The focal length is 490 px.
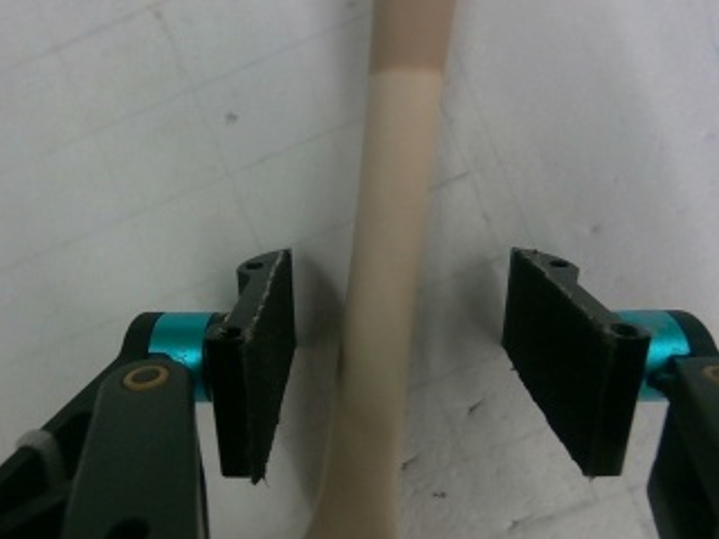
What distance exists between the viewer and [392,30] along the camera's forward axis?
0.325 feet

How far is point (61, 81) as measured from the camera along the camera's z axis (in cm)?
10.3

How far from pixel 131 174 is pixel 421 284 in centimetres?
6.7

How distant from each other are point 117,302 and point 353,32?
7.7cm

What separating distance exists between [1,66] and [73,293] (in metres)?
0.051

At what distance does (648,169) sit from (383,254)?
0.198 ft

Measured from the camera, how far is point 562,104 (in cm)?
10.4

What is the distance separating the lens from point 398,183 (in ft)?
0.325

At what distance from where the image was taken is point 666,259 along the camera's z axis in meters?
0.106

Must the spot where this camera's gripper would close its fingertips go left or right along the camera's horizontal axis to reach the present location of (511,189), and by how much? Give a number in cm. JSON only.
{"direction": "right", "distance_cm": 2.6}

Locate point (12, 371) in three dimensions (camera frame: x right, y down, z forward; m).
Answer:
(-0.077, 0.023, 0.106)

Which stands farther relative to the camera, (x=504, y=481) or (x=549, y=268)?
(x=504, y=481)

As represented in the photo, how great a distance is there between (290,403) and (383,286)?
1.41 inches

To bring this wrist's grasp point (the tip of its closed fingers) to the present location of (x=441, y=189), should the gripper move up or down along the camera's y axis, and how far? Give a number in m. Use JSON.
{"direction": "up", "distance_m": 0.023}

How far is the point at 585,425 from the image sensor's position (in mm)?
69

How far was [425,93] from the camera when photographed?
0.100m

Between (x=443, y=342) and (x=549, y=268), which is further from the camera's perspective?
(x=443, y=342)

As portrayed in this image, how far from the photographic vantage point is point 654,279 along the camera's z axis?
10.6cm

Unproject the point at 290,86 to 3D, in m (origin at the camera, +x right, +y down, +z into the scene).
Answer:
(-0.014, -0.039, 0.103)

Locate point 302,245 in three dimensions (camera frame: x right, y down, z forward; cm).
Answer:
(-1.2, -0.5, 10.5)

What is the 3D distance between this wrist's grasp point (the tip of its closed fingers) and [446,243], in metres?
0.018

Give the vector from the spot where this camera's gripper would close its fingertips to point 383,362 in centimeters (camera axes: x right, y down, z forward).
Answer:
(-0.2, 1.0, -2.4)

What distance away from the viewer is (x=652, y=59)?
103 mm
